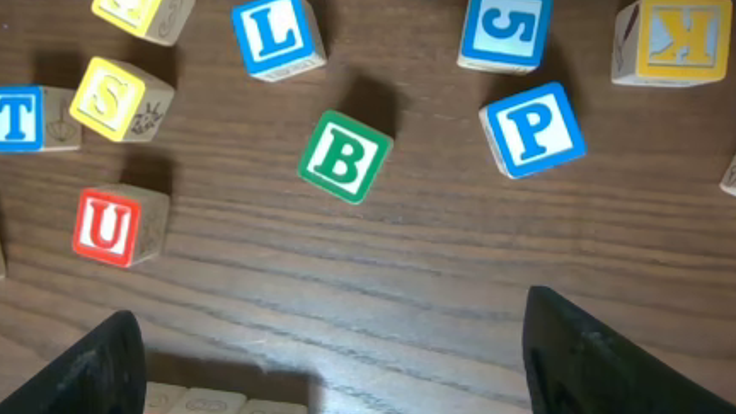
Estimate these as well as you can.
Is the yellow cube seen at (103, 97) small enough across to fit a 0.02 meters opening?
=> No.
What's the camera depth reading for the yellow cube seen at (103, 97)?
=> About 0.248 meters.
